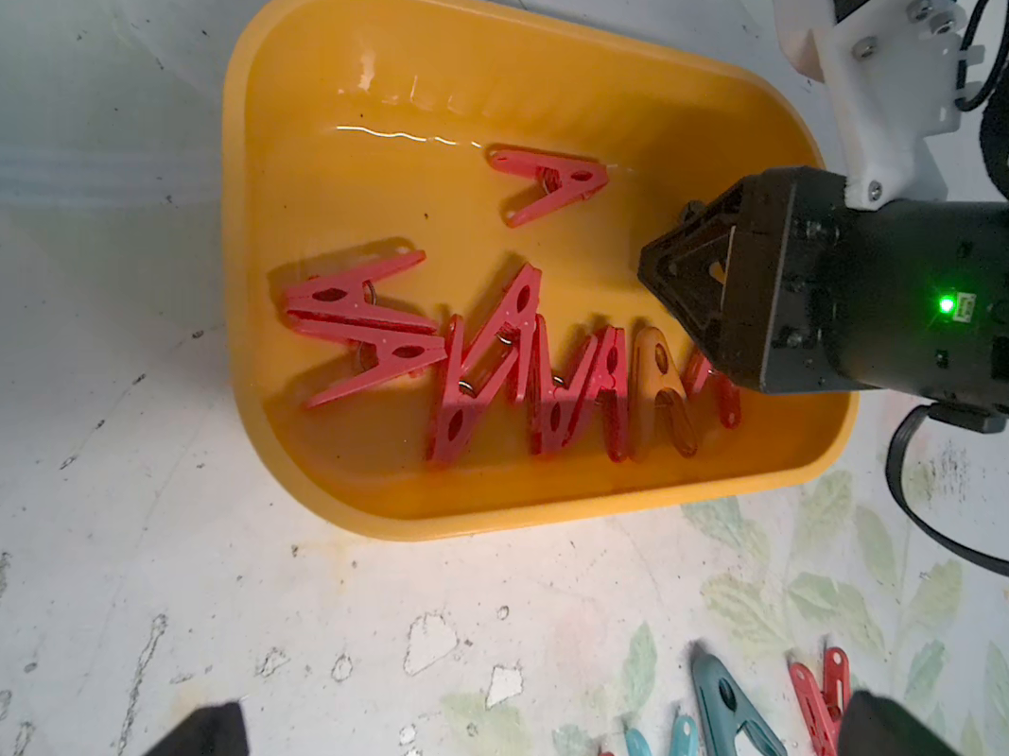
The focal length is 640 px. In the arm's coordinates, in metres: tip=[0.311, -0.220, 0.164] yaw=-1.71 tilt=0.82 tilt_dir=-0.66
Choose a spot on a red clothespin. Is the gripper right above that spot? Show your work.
Red clothespin: pixel (571, 179)
Spot straight below the gripper: (339, 586)
Error right in the picture ≈ 0.091 m
Error up in the picture ≈ 0.162 m
Picture right, in the arm's axes = (cos(yaw), sin(yaw)) = (cos(-1.71), sin(-1.71)) = (-0.139, -0.990)
Picture up, in the arm's axes = (-sin(yaw), cos(yaw)) = (0.990, -0.139)
Move = error right × picture right + error up × picture up = 0.091 × (-0.139, -0.990) + 0.162 × (0.990, -0.139) = (0.148, -0.113) m
New position = tip + move = (0.311, -0.220) + (0.148, -0.113) = (0.459, -0.333) m
Length of the move = √(0.148² + (-0.113)²) = 0.186 m
Lined up (within 0.02 m)? 0.186 ≥ 0.02, so no
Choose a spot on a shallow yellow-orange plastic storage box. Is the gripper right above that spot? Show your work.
Shallow yellow-orange plastic storage box: pixel (382, 77)
Spot straight below the gripper: (339, 586)
Error right in the picture ≈ -0.001 m
Error up in the picture ≈ 0.175 m
Picture right, in the arm's axes = (cos(yaw), sin(yaw)) = (cos(-1.71), sin(-1.71)) = (-0.139, -0.990)
Picture up, in the arm's axes = (-sin(yaw), cos(yaw)) = (0.990, -0.139)
Move = error right × picture right + error up × picture up = -0.001 × (-0.139, -0.990) + 0.175 × (0.990, -0.139) = (0.173, -0.023) m
New position = tip + move = (0.311, -0.220) + (0.173, -0.023) = (0.484, -0.243) m
Length of the move = √(0.173² + (-0.023)²) = 0.175 m
Lined up (within 0.02 m)? 0.175 ≥ 0.02, so no
